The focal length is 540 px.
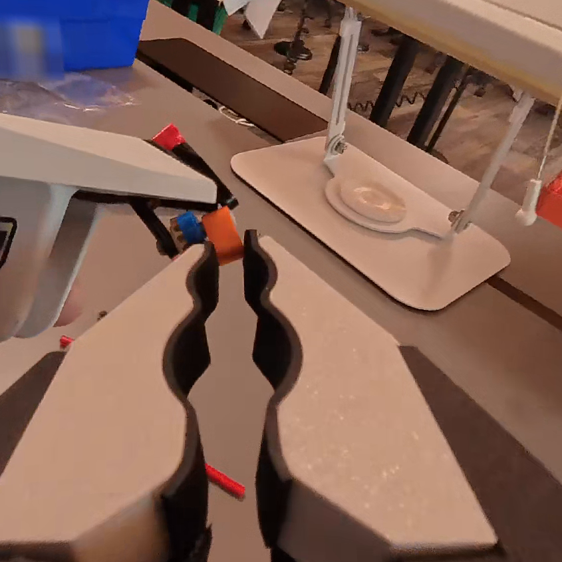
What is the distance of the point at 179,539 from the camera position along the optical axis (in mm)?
72

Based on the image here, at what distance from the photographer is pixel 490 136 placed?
321.3 centimetres

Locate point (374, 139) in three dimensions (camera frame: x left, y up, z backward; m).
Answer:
(-0.101, 0.160, -0.621)

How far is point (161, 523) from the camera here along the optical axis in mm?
68

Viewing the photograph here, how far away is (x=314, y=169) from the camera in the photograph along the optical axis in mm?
513

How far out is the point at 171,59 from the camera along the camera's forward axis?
63.6 cm

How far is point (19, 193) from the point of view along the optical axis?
134 mm

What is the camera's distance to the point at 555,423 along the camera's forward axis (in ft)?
1.136

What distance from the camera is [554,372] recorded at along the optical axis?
0.387 m

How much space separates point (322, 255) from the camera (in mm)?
415
